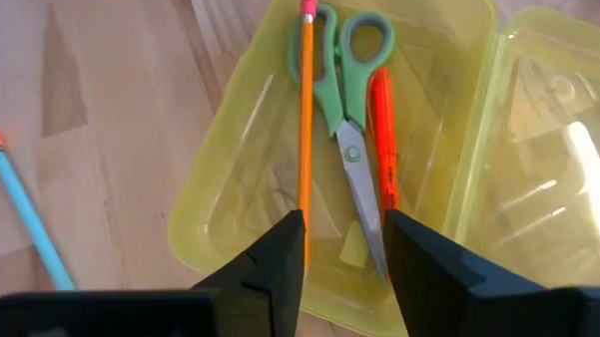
What's the approach distance from the fingertips to the pink eraser at column 309, row 11? Answer in centimeters. A rough figure will do. Reply in plain English.
=> Roughly 14 centimeters ahead of the tips.
Exercise: find the lateral displacement from the fingertips to the teal pen. Answer in centimeters. A rough figure will do. Reply in plain English.
=> Looks like 19 centimeters left.
Where's the pink eraser at column 309, row 11 relative to the claw, left or right? Reply in plain English.
=> Left, that's it.
How far must you still advance to be level with the teal pen? Answer in centimeters. A rough figure will do. Reply in plain English.
=> 8 centimeters ahead.
In the wrist cam, what up/down offset separates the end effector's pointing axis from the pink eraser at column 309, row 11? Answer in centimeters. A rough figure will do. Reply in plain English.
=> Target offset 8 centimeters up.
